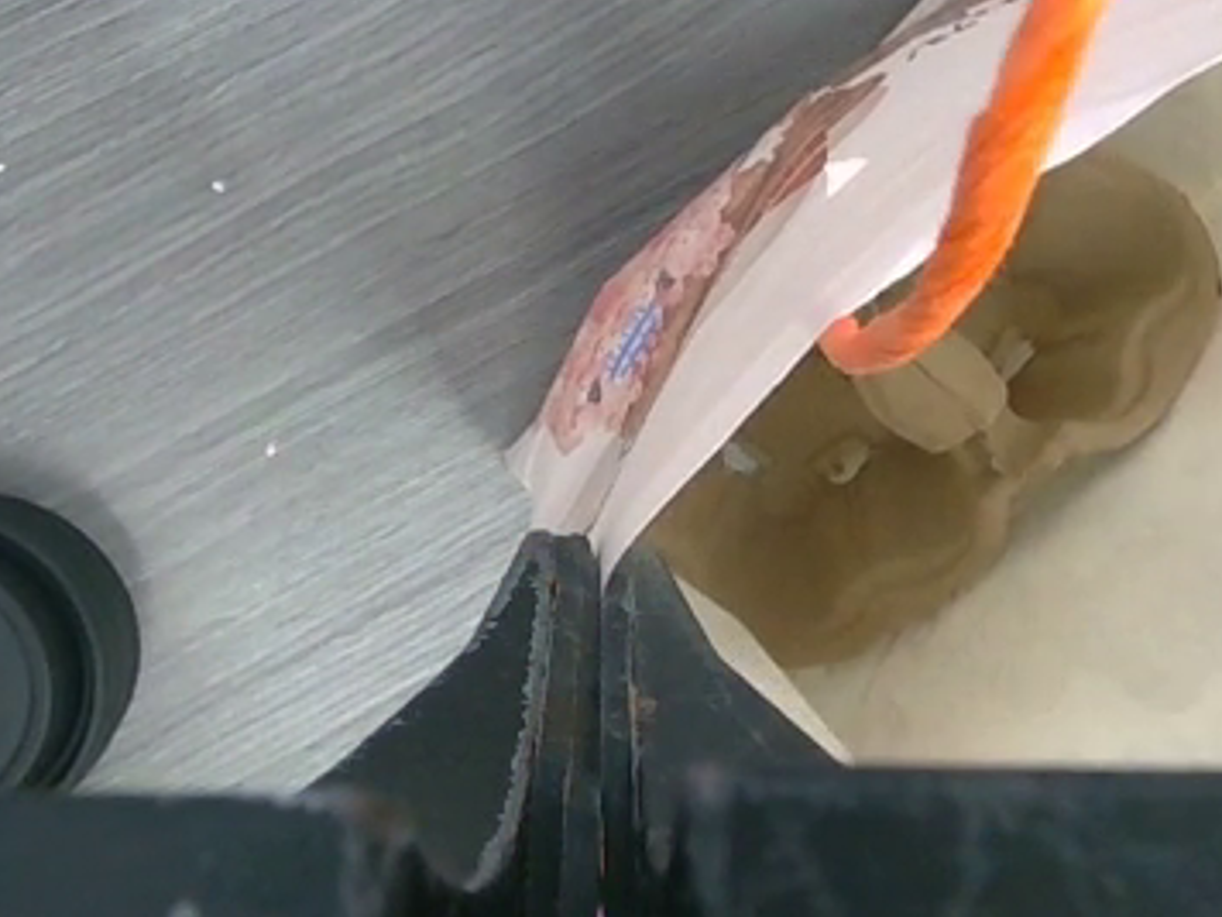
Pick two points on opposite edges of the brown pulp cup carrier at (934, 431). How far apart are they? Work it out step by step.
True size: about 16.0 cm
Opposite edges: (731, 610), (1188, 210)
Apparent size = sqrt((1188 - 731)^2 + (610 - 210)^2) = 607 px
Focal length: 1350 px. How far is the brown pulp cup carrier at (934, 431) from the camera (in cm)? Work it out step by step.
Depth = focal length * true size / apparent size = 1350 * 16.0 / 607 = 35.6 cm
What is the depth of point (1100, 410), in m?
0.342
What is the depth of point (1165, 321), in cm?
33.9
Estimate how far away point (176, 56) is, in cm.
35.5
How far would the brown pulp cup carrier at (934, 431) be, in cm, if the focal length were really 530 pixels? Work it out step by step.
Depth = focal length * true size / apparent size = 530 * 16.0 / 607 = 14.0 cm
